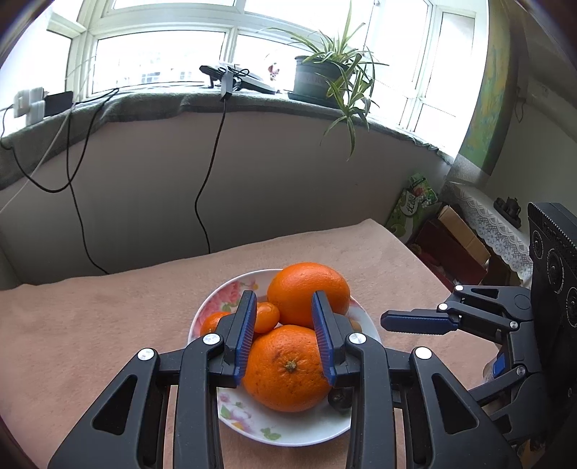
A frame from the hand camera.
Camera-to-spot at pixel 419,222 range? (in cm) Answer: 70.2 centimeters.
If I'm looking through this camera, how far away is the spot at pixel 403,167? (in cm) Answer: 63.8 centimeters.
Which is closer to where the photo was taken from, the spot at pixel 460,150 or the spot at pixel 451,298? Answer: The spot at pixel 451,298.
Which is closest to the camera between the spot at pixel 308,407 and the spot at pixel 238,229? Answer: The spot at pixel 308,407.
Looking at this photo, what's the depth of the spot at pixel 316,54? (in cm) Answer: 32.6 centimeters.
